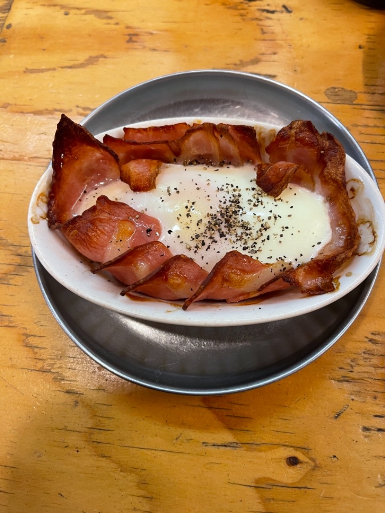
**Question:** For my lab report, what is the width of the metal serving tray at pixel (207, 344)? (Unit: mm) Format: JSON
**Answer:** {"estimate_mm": 191}

**Question:** Estimate the physical length of the fried egg from the picture. (Unit: mm) Format: JSON
**Answer:** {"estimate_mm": 133}

**Question:** the reddish meat slice at pixel (334, 193), width
(Unit: mm) Format: JSON
**Answer:** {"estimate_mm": 46}

